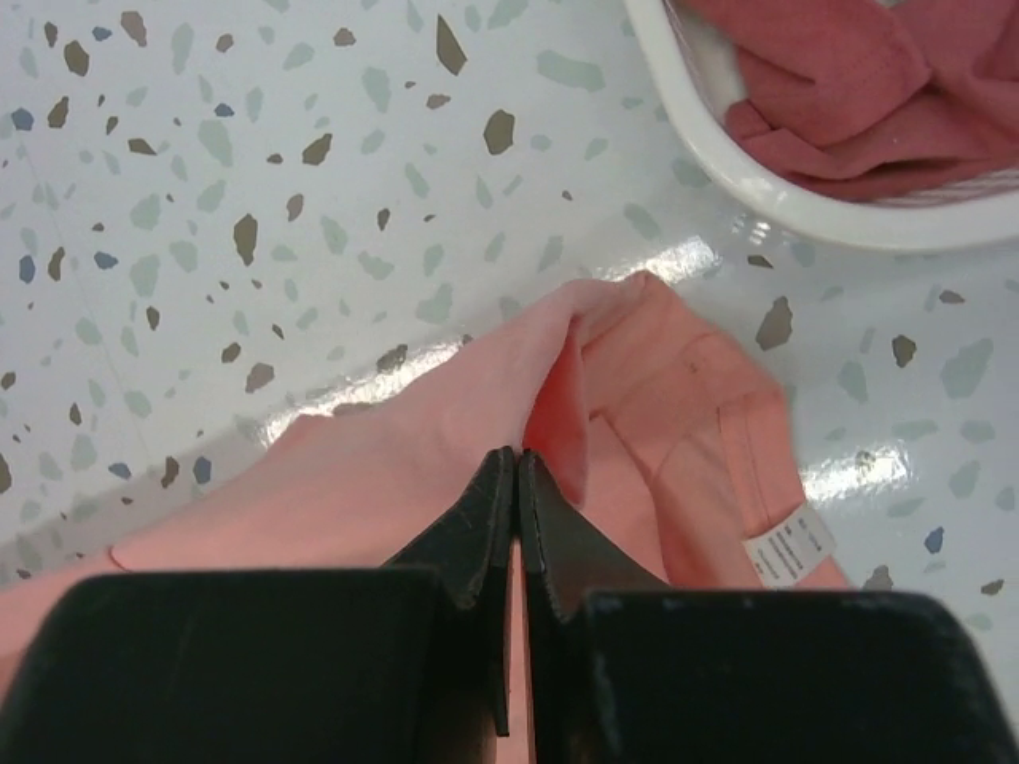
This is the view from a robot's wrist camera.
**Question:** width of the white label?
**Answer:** About 0.023 metres

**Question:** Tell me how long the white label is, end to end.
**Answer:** About 0.034 metres

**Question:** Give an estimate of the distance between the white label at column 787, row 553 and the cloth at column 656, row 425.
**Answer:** About 0.078 metres

